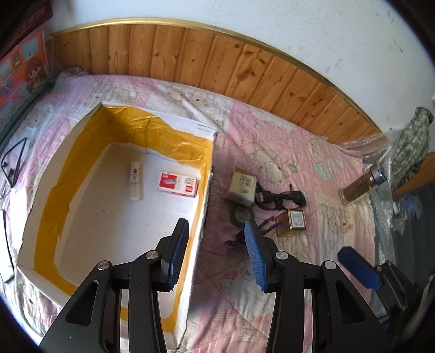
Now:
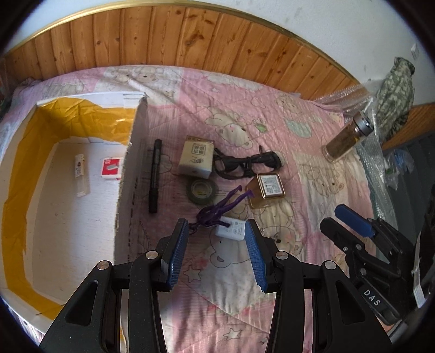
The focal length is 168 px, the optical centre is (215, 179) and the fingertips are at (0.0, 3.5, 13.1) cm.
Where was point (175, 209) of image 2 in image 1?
[219, 227]
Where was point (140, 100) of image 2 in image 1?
[214, 135]
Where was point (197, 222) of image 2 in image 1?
[236, 241]
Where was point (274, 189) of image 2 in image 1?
[299, 223]
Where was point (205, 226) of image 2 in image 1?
[241, 244]
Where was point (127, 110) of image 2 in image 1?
[196, 137]
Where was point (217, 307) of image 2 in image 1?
[238, 312]
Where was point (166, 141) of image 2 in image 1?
[216, 168]
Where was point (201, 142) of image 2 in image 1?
[247, 175]
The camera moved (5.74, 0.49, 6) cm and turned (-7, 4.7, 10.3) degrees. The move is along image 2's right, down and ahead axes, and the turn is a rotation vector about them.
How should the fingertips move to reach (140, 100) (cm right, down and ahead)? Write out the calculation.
In image 1: (214, 135)
Lens distortion: too large to triangulate
Estimated depth ≈ 17.7 cm
Right of the camera ≈ -9.2 cm
Down from the camera ≈ -9.8 cm
Offset = (right, down, depth) - fingertips = (-9.2, -9.8, 17.7) - (0.0, 3.5, 13.1) = (-9.2, -13.3, 4.6) cm
Between the fingers? no
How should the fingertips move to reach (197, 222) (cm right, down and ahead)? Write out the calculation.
In image 1: (236, 241)
Lens distortion: too large to triangulate
Estimated depth ≈ 24.0 cm
Right of the camera ≈ -2.6 cm
Down from the camera ≈ 6.3 cm
Offset = (right, down, depth) - fingertips = (-2.6, 6.3, 24.0) - (0.0, 3.5, 13.1) = (-2.6, 2.8, 10.9) cm
Between the fingers? no
